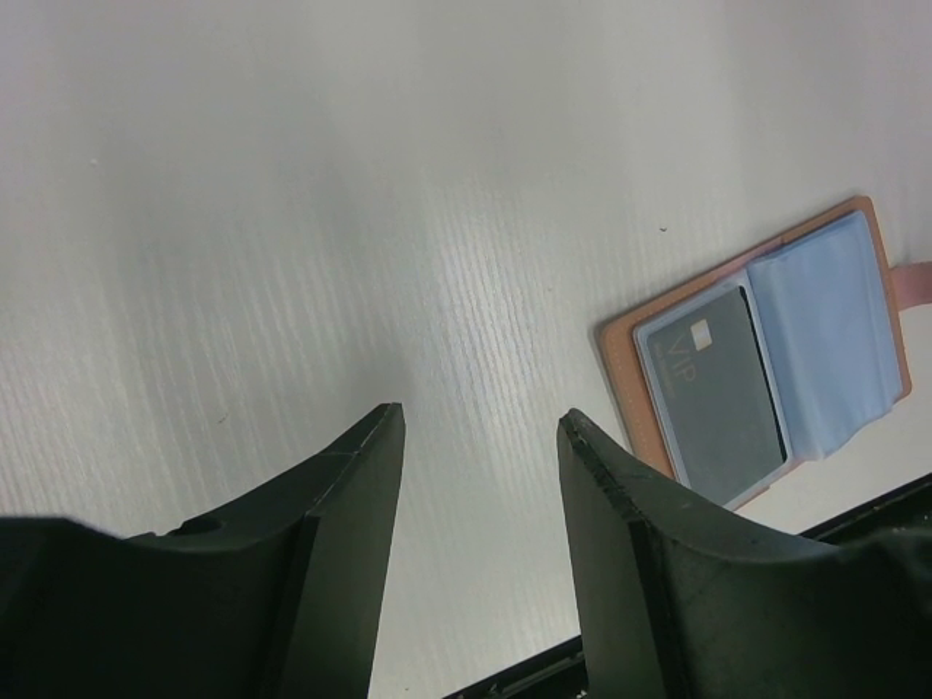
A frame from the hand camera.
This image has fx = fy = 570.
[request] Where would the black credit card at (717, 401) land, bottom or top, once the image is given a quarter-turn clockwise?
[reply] bottom
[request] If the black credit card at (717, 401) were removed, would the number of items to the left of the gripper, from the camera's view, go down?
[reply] no
